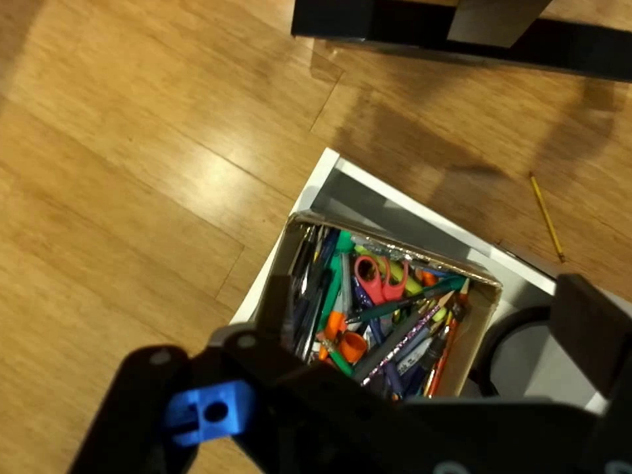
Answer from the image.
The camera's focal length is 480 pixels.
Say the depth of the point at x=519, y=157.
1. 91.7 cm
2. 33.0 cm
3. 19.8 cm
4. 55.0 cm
1.
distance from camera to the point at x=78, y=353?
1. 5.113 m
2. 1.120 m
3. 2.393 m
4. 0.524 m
2.
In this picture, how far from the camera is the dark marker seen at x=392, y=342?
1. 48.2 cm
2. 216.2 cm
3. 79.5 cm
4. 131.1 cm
1.
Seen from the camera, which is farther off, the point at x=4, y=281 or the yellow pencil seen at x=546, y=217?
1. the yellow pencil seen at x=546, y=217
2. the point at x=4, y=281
2.
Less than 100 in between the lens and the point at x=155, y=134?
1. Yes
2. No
1.
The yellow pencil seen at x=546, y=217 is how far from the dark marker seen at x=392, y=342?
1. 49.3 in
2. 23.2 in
2.
